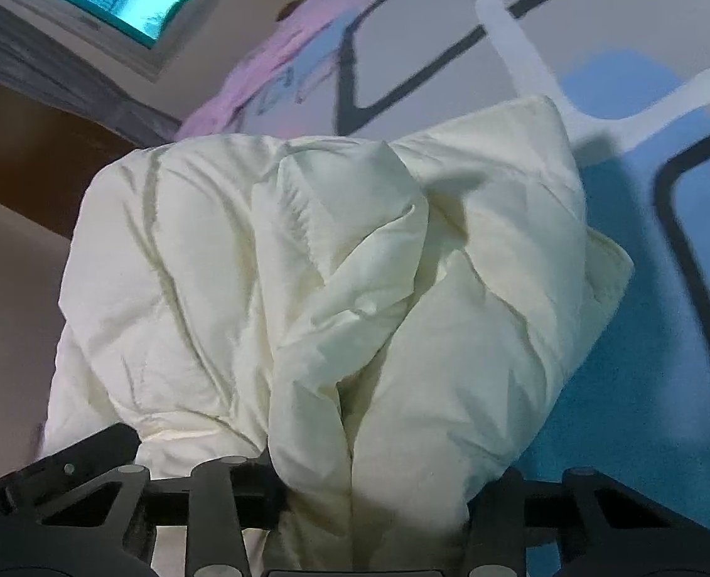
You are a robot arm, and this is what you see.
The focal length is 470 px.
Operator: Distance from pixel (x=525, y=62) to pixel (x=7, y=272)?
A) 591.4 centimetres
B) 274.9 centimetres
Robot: B)
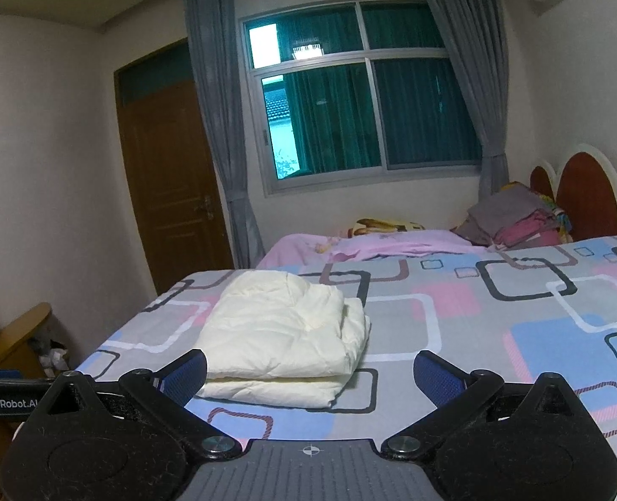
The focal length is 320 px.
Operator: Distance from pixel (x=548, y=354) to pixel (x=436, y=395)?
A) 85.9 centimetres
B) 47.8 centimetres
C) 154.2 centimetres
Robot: B)
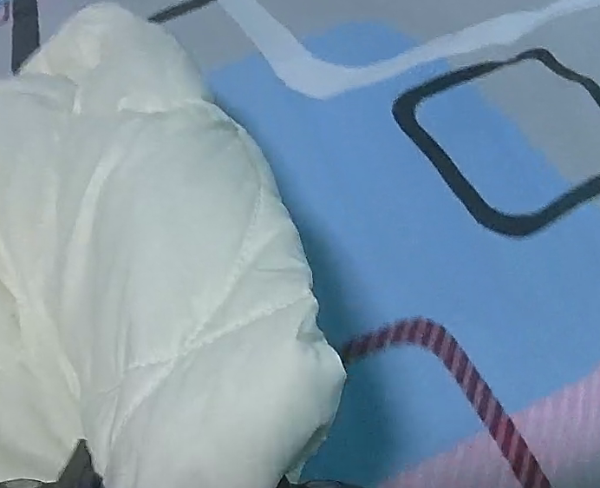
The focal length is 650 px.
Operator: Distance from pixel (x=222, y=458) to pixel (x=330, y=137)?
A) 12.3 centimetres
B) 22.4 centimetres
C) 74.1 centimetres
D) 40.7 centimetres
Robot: B)
